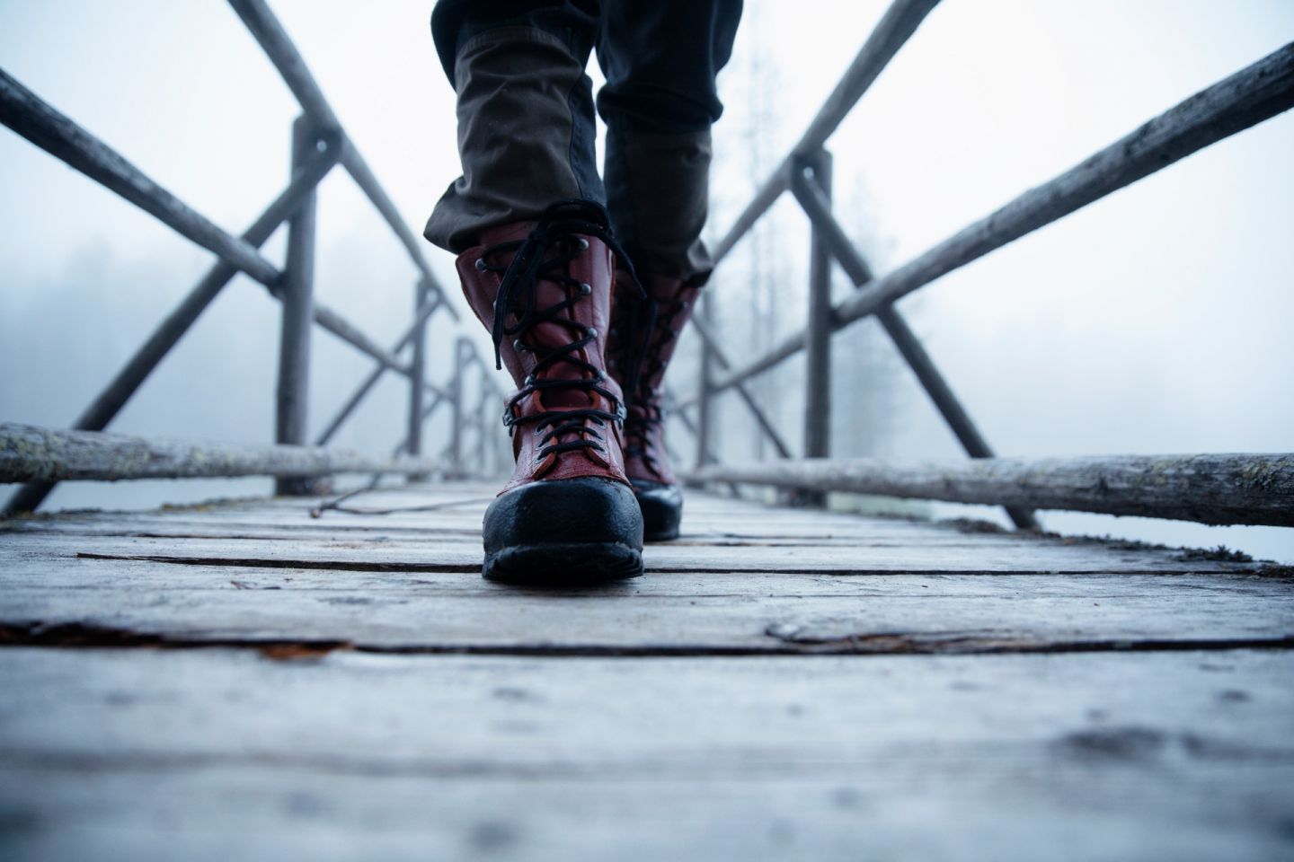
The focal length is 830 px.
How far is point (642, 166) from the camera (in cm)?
90.8
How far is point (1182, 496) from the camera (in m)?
0.744
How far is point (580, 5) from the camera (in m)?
0.730
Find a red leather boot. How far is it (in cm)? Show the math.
Position in the image: (556, 400)
Opposite edges: (549, 207), (570, 582)
Span in the image = sqrt((570 - 549)**2 + (582 - 207)**2) = 376 px
Real span ~ 30.1 cm
Distance = focal length * real span / span in the image = 830 * 30.1 / 376 = 66.4 cm
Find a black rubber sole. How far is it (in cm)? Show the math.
Position in the image: (564, 534)
Opposite edges: (484, 540), (642, 527)
Span in the image = sqrt((642 - 484)**2 + (540 - 527)**2) = 159 px
Real span ~ 11.0 cm
Distance = focal length * real span / span in the image = 830 * 11.0 / 159 = 57.4 cm
